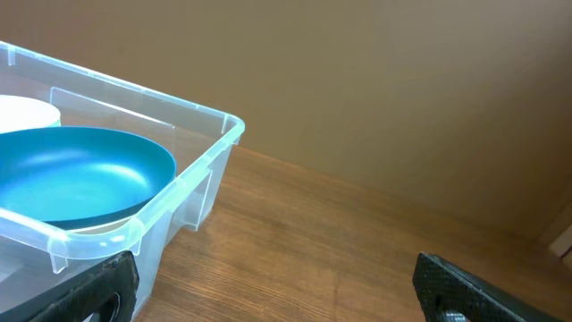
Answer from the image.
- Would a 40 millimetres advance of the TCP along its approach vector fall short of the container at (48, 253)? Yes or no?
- Yes.
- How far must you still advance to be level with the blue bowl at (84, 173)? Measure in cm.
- Something like 25.6 centimetres.
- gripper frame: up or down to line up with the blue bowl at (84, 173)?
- In the gripper frame, the vertical direction toward the blue bowl at (84, 173) is down.
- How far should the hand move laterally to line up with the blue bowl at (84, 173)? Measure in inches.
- That's 10.2 inches to the left.
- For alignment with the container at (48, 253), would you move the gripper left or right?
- Hmm, left.
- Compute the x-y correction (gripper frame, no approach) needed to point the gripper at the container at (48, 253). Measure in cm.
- You'd move 13.1 centimetres to the left and 4.2 centimetres down.
